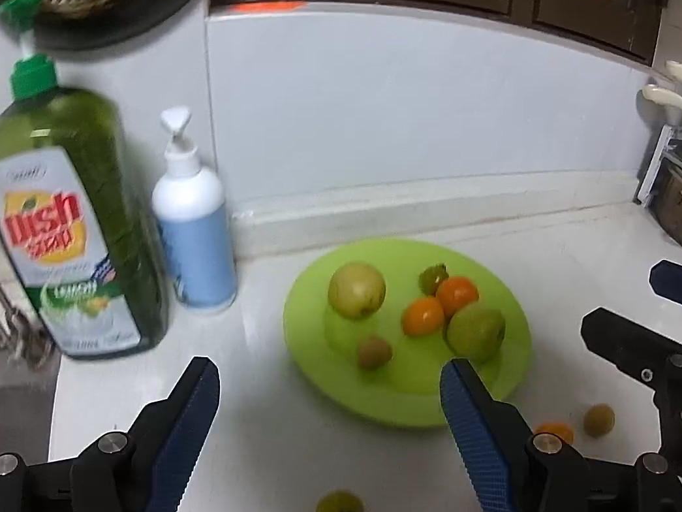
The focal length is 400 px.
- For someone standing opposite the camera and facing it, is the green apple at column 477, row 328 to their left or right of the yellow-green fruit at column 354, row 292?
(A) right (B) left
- B
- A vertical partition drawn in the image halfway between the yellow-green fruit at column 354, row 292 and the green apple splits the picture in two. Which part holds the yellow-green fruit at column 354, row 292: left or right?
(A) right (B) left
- B
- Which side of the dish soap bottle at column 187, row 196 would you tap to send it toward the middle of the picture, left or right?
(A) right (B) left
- B
